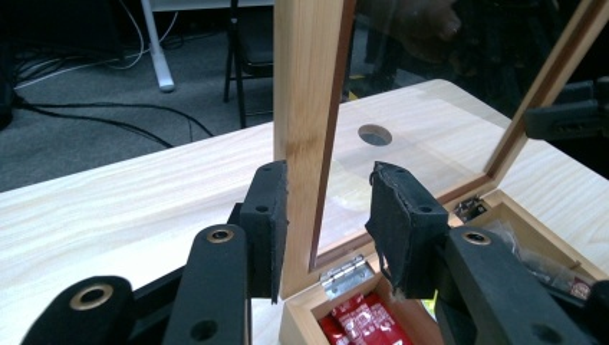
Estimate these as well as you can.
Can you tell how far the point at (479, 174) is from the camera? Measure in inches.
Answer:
11.0
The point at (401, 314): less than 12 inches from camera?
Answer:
yes
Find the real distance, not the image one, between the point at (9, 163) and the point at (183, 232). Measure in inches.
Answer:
50.3
